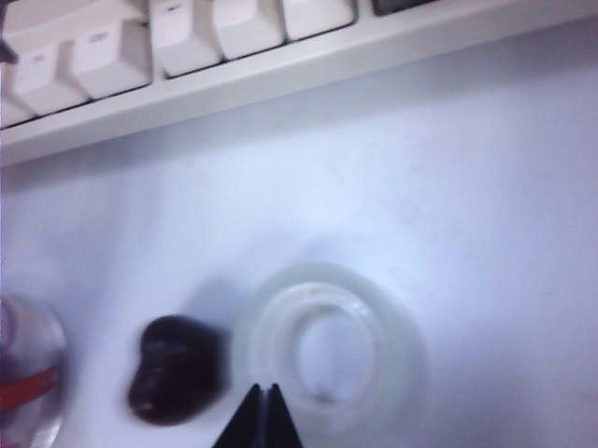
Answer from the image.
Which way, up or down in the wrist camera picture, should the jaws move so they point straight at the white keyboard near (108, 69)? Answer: From the wrist cam's viewpoint, getting the tool on the white keyboard near (108, 69) means going up.
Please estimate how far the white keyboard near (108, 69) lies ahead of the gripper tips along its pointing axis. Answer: The gripper's remaining advance to be level with the white keyboard near (108, 69) is 6.6 cm.
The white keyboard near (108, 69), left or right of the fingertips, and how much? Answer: With respect to the gripper tips, the lateral displacement of the white keyboard near (108, 69) is 5.0 cm left.
